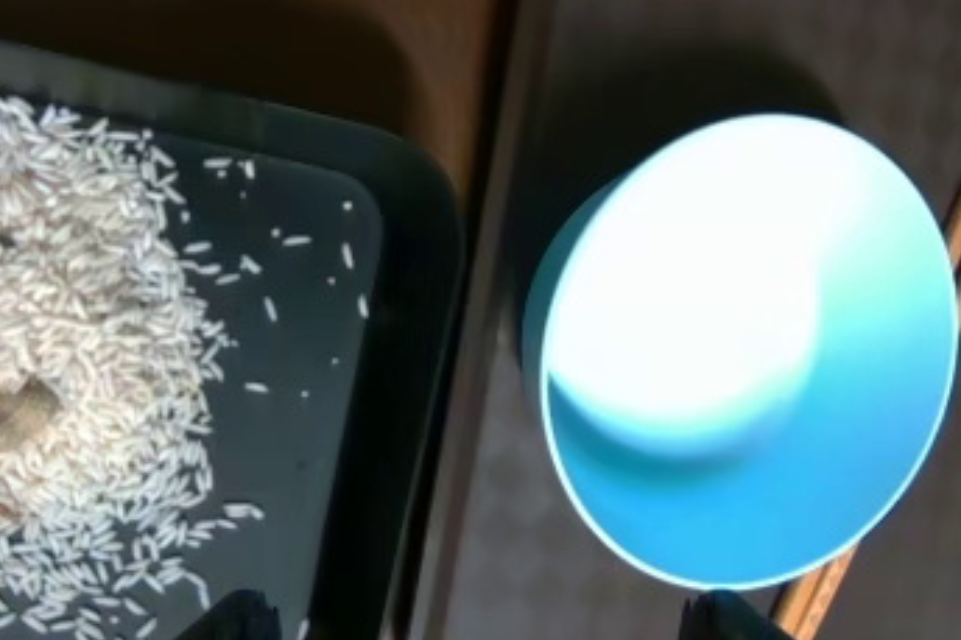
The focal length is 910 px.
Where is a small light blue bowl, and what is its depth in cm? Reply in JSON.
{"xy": [738, 339], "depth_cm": 26.8}
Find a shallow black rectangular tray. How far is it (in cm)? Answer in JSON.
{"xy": [317, 445], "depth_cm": 24.1}
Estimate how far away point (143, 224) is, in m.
0.217
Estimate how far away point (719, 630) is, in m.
0.084
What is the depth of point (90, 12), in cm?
21.1
